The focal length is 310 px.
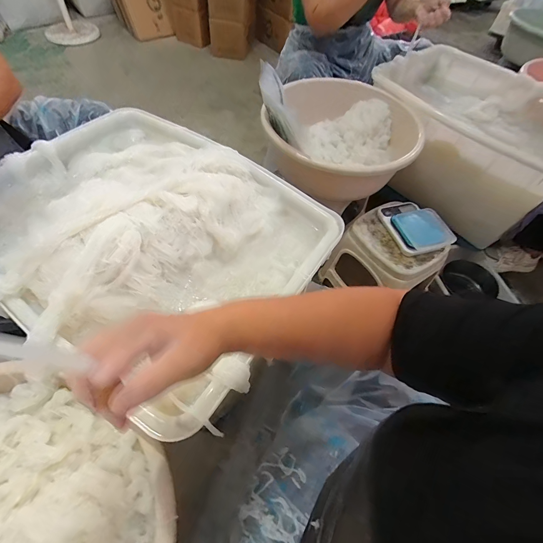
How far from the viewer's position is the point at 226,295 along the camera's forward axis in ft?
1.74

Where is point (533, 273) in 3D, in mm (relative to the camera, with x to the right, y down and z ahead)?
(1054, 9, 1229)

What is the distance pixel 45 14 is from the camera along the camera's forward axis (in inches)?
72.41

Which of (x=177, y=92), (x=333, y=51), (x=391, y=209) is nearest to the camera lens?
(x=391, y=209)

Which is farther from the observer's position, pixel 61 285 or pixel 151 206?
pixel 151 206

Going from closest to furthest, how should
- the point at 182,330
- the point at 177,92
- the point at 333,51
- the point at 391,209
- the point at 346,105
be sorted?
the point at 182,330, the point at 391,209, the point at 346,105, the point at 333,51, the point at 177,92

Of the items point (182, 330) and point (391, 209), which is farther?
point (391, 209)

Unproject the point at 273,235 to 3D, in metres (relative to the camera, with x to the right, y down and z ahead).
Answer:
(0.005, -0.073, 0.610)

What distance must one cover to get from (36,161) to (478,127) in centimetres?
128.5

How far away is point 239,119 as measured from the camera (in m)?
1.52

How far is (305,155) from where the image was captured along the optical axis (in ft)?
2.57

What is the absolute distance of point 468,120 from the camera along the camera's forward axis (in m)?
1.03

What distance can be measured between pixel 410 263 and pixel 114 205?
721 mm

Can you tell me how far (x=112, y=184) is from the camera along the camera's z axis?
61.2 centimetres

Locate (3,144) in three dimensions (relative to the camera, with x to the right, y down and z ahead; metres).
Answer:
(-0.613, -0.291, 0.698)

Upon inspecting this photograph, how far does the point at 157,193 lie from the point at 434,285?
0.91 meters

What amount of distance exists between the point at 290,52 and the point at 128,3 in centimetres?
143.9

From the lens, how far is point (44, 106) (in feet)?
2.50

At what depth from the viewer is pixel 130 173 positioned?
0.65m

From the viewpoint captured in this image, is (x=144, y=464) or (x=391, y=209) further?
(x=391, y=209)

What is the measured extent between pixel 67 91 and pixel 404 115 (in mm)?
1682

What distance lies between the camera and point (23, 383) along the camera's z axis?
451 mm

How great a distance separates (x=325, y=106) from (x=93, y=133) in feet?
2.35
